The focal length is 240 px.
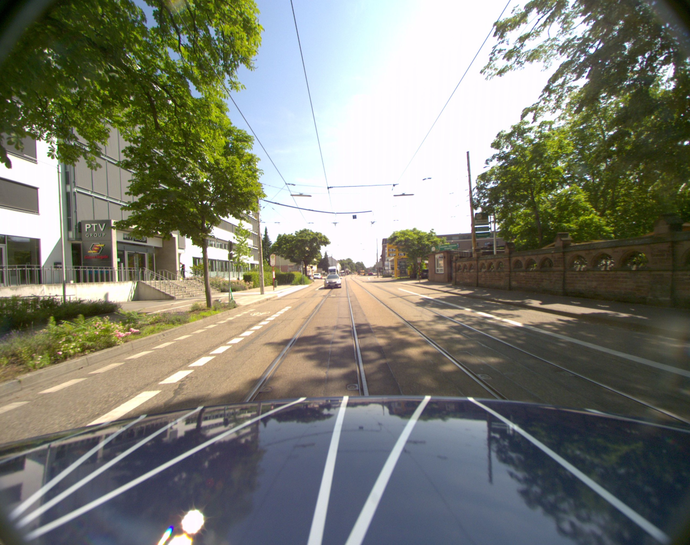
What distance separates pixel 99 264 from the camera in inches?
617

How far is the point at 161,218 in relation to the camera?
934 centimetres

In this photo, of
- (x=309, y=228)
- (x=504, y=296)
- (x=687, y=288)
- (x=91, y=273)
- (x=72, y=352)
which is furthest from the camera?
(x=309, y=228)

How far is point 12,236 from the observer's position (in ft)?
43.7

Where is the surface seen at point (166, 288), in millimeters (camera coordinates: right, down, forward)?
(-13153, 973, 17748)

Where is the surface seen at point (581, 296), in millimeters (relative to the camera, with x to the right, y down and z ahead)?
(9678, 895, 9974)

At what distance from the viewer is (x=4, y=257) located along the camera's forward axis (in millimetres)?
15553

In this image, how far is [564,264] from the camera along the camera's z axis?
1073 cm

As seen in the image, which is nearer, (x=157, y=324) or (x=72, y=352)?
(x=72, y=352)

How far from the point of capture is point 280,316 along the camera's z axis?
33.5 feet

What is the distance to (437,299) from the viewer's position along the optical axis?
45.0ft

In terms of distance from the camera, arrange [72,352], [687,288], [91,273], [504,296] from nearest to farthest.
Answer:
[72,352], [687,288], [504,296], [91,273]

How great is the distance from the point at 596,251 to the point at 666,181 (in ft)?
17.9

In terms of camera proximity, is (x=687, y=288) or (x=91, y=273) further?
(x=91, y=273)

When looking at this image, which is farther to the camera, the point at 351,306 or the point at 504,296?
the point at 504,296

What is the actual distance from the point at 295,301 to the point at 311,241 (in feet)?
77.8

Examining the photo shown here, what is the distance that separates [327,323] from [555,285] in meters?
10.7

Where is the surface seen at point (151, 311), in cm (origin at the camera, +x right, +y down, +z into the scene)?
(-969, 181, 1206)

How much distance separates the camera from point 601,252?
9211 millimetres

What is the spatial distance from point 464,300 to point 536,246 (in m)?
6.89

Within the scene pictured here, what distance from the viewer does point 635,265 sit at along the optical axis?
8.31 metres

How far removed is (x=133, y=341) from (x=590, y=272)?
15890mm

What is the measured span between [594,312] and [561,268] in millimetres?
3402
